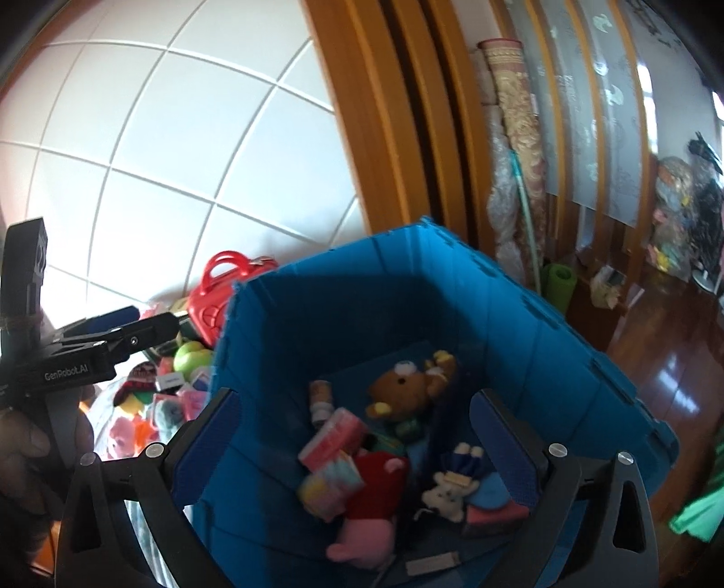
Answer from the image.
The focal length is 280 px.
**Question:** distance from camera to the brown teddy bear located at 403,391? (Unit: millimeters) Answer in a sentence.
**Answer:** In this image, the depth of the brown teddy bear located at 403,391 is roughly 476 millimeters.

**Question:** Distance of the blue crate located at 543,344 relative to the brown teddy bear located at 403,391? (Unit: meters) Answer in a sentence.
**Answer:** The estimated distance from the blue crate located at 543,344 to the brown teddy bear located at 403,391 is 0.271 meters.

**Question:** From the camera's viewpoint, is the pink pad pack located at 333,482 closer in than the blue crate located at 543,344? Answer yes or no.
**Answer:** no

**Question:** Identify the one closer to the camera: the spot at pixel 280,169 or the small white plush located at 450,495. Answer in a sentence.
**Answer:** Of the spot at pixel 280,169 and the small white plush located at 450,495, the shallower in depth is the small white plush located at 450,495.

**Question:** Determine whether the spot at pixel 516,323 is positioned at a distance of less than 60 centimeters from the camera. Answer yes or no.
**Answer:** yes

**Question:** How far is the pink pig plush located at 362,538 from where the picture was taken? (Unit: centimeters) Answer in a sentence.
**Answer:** The pink pig plush located at 362,538 sits 28.7 centimeters from the camera.

